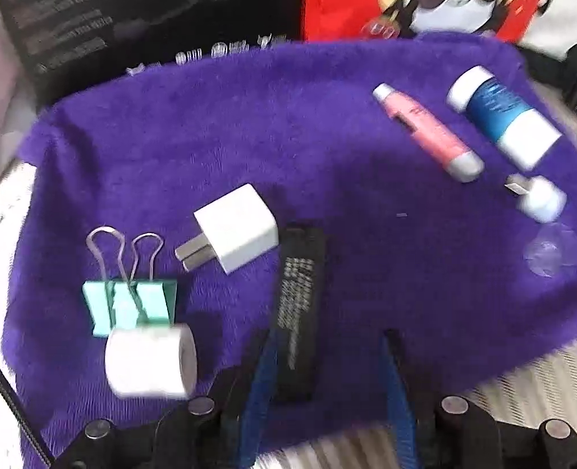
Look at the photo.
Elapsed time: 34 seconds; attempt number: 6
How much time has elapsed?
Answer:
34 seconds have elapsed.
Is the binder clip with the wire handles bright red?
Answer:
No, the binder clip is a pale green or teal colour.
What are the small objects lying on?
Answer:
A purple cloth
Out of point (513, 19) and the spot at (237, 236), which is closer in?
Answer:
the spot at (237, 236)
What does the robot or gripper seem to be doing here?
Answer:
Picking up a small object
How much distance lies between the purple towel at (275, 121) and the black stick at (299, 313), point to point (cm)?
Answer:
12.5 centimetres
